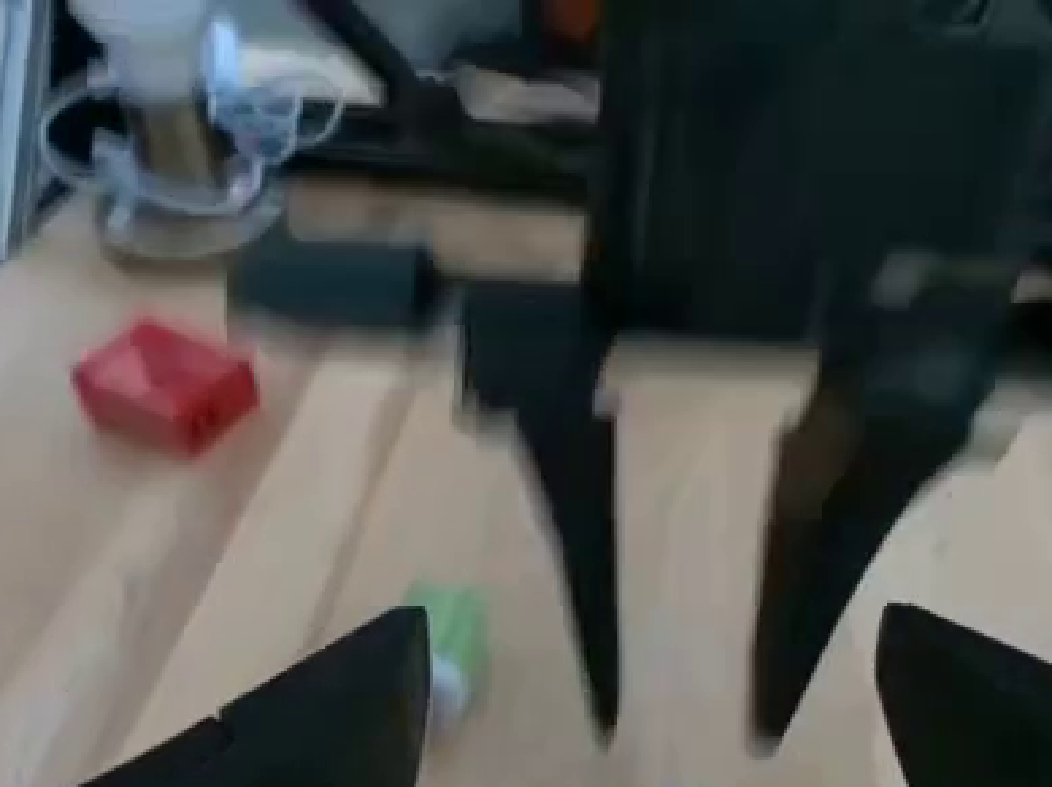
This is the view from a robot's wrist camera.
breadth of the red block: 2.6in
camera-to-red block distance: 13.7in
